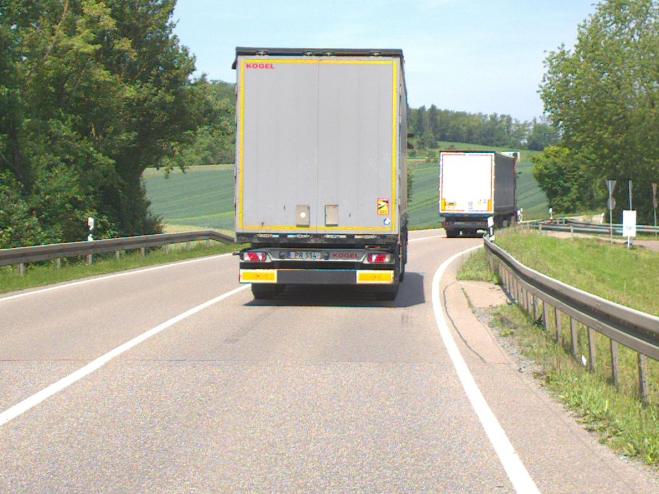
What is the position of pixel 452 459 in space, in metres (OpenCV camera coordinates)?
(0.75, 1.29, 13.15)

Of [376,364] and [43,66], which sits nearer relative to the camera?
[376,364]

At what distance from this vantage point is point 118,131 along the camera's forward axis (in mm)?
68993

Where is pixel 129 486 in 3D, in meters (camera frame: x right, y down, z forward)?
(-1.10, 1.32, 11.86)

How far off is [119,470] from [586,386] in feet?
21.2

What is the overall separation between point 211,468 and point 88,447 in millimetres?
1471

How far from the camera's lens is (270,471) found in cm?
1253

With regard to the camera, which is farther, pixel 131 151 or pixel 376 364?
pixel 131 151

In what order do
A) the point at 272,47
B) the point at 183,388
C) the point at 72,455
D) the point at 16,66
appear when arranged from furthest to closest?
the point at 16,66 → the point at 272,47 → the point at 183,388 → the point at 72,455

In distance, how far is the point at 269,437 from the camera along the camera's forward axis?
14.4 m

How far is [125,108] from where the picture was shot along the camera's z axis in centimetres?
6598

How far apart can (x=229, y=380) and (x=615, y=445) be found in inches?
227

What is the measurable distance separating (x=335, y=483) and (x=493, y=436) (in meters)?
2.71

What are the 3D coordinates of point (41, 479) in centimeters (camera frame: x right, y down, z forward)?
(-163, 131, 1213)

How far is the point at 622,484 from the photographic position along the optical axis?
474 inches

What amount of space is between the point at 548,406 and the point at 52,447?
471 centimetres

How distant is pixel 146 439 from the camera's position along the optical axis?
1426 cm

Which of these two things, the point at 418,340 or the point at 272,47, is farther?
the point at 272,47

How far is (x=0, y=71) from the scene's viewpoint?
58.1m

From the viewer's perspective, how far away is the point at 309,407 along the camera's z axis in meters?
16.6

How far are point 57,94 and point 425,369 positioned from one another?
4650 cm

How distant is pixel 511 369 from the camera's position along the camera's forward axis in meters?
20.6

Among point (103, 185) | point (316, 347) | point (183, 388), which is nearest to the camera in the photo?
point (183, 388)
